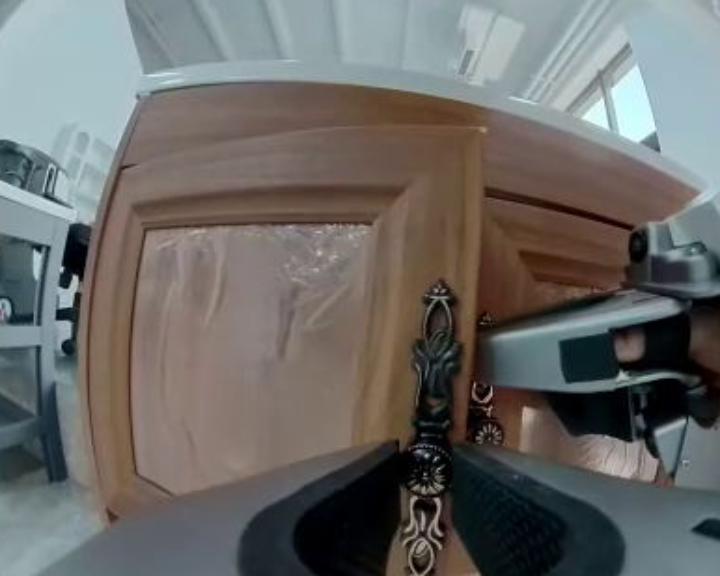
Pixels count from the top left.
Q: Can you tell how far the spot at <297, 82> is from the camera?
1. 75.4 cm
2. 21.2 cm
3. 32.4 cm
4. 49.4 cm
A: 2. 21.2 cm
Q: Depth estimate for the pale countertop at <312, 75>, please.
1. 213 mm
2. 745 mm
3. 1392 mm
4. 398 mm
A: 1. 213 mm
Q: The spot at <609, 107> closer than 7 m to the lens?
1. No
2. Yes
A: 2. Yes
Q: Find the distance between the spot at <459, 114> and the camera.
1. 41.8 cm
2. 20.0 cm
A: 2. 20.0 cm
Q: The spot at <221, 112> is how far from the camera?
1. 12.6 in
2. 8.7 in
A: 2. 8.7 in
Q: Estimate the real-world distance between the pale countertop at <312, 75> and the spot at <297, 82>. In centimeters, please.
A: 1.4 cm.
